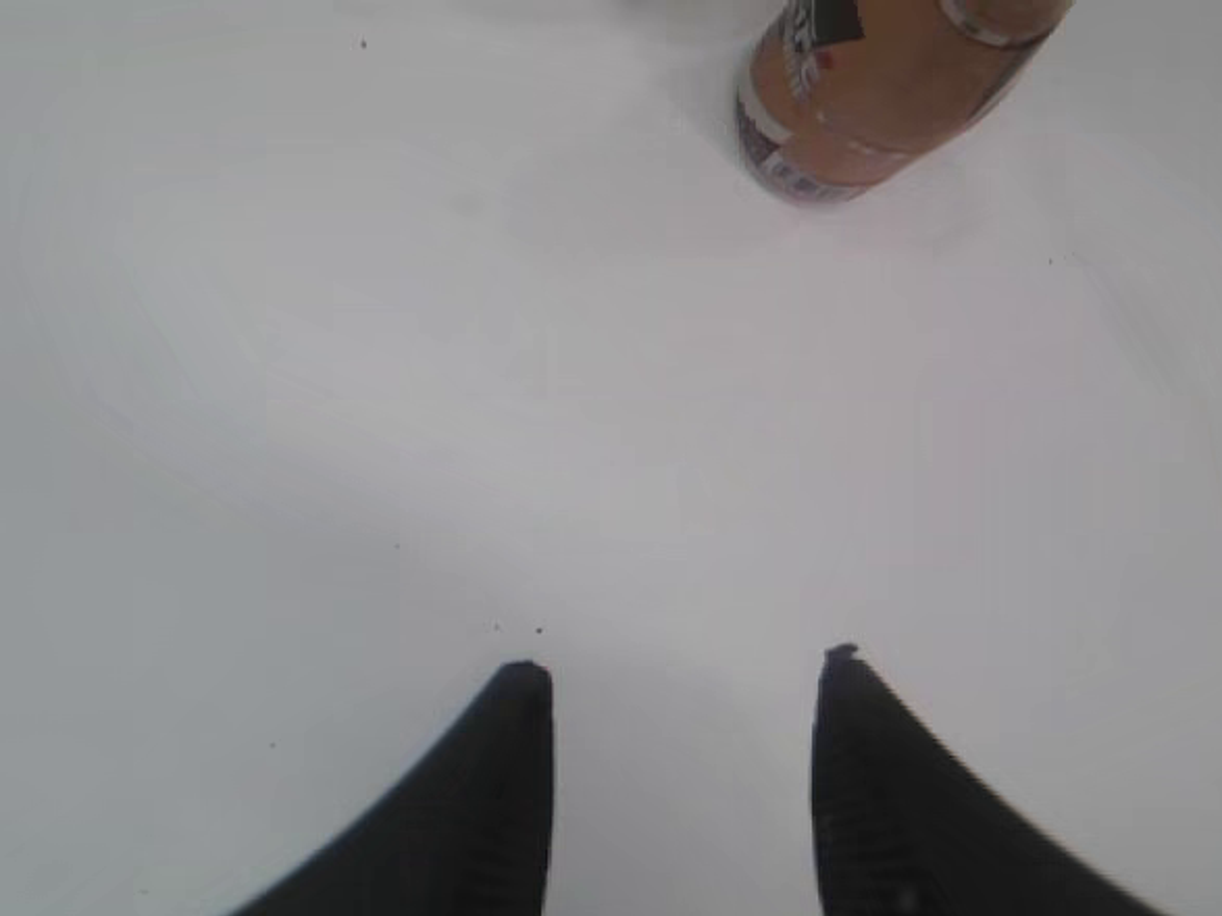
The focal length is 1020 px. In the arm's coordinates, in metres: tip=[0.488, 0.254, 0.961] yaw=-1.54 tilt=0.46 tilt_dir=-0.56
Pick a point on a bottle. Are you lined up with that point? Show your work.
Bottle: at (854, 88)
Spot straight below the gripper: (506, 578)
Offset right in the image ~ 0.075 m
Offset up in the image ~ 0.126 m
Image right, in the arm's axes = (cos(yaw), sin(yaw)) = (cos(-1.54), sin(-1.54)) = (0.031, -1.000)
Image up, in the arm's axes = (-sin(yaw), cos(yaw)) = (1.000, 0.031)
Move = offset right * image right + offset up * image up = 0.075 * (0.031, -1.000) + 0.126 * (1.000, 0.031) = (0.128, -0.071) m
Goal = tip + move = (0.488, 0.254) + (0.128, -0.071) = (0.616, 0.183) m
Length of the move = sqrt(0.128**2 + (-0.071)**2) = 0.146 m
Lined up (within 0.02 m)? 0.146 >= 0.02, so no
